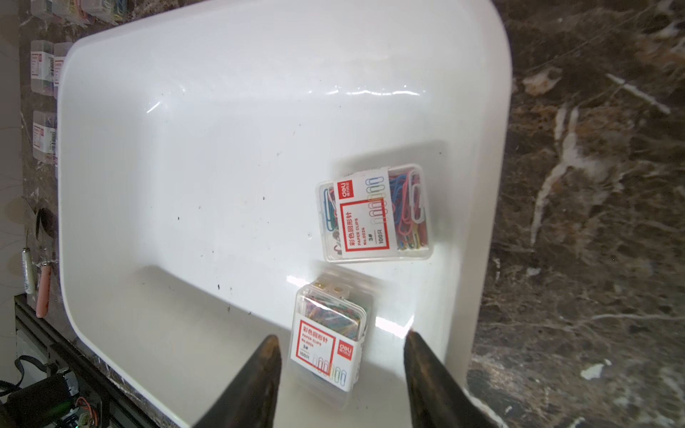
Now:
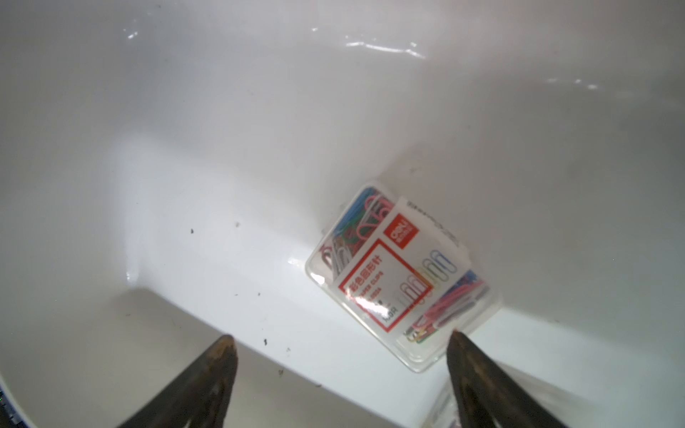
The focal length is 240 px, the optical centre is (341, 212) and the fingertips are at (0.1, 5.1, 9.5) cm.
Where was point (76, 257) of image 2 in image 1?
[113, 239]
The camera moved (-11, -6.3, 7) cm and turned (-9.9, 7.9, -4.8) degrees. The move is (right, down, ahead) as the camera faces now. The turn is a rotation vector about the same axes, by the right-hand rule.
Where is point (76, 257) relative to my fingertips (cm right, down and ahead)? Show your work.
Same point in image 1: (113, 239)
Lens distortion: small
Corrected for the turn = (113, 239) rotated by (9.9, -7.9, 4.8) degrees = (39, 174)
Disparity in y = 174 - 257 = -83 px
Pixels from centre = 174 - 212 = -38 px
Depth = (focal length * move down - pixels from centre * move ahead) / disparity = (240 * (-6.3) - (-38) * 7) / (-83) = (-1512 - (-266)) / (-83) = -1246 / (-83) = 15.0 cm
Right of the camera: about -16.6 cm
Down from the camera: about 2.6 cm
Offset = (right, down, depth) - fingertips = (-16.6, 2.6, 15.0) - (0.1, 5.1, 9.5) = (-16.7, -2.5, 5.5) cm
Between the fingers? no
